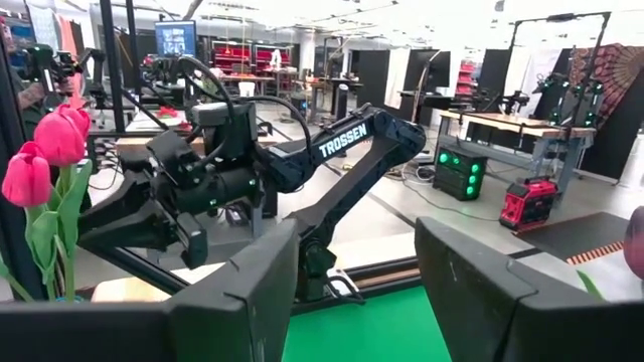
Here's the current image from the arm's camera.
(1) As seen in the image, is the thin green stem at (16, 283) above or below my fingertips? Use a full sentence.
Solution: In the image, the thin green stem at (16, 283) is below the fingertips.
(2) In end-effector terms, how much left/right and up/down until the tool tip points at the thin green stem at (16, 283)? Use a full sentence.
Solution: The sideways and vertical offset from the gripper's axis to the thin green stem at (16, 283) is 34.9 cm left and 18.1 cm down.
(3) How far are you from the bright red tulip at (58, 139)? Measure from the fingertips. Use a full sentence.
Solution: The bright red tulip at (58, 139) lies roughly 31.2 cm from the fingertips.
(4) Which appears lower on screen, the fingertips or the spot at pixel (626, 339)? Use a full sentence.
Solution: In the image, the spot at pixel (626, 339) appears lower than the fingertips.
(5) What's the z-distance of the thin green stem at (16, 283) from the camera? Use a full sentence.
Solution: Measured from the camera, the thin green stem at (16, 283) is 36.0 cm away.
